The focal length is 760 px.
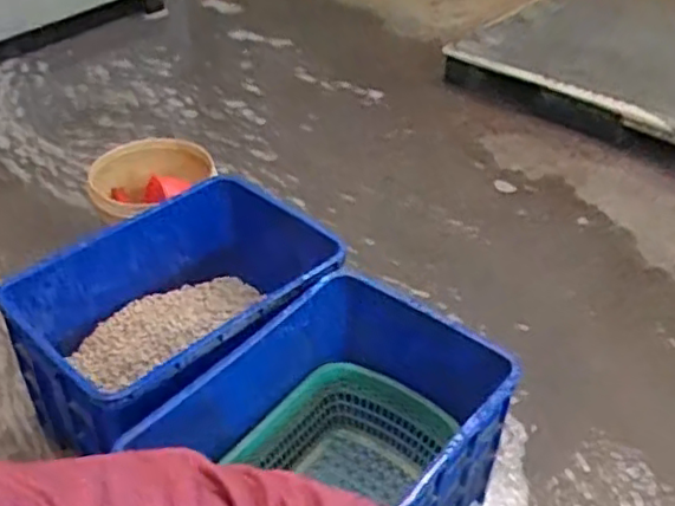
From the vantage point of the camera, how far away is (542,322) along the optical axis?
6.474 ft

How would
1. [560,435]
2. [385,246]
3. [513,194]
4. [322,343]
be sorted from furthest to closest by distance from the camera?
[513,194]
[385,246]
[560,435]
[322,343]

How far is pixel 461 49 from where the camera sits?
280.8 centimetres

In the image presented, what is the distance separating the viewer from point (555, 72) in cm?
272.3

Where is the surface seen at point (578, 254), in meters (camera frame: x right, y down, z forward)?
(0.673, 0.006, 2.202)

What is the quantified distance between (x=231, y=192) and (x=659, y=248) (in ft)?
4.388

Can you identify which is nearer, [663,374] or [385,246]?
[663,374]

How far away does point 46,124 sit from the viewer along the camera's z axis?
2.664 m

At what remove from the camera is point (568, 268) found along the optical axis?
7.084 ft

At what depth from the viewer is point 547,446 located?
5.491 feet

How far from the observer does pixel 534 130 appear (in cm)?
263.6

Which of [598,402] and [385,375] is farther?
[598,402]

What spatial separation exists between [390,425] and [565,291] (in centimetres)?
73.9

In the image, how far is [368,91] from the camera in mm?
2857

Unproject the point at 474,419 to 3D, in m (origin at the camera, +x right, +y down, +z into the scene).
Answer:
(0.221, 0.271, 1.250)

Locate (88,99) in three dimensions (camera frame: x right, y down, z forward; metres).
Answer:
(-0.872, -0.536, 2.594)

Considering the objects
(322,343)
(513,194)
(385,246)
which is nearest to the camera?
(322,343)

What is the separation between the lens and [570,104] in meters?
2.678

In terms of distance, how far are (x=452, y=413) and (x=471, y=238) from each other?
31.73 inches

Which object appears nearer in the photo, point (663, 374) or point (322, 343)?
point (322, 343)

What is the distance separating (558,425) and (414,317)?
1.711 ft

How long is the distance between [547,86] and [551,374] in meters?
1.295

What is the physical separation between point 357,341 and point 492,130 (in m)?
1.415
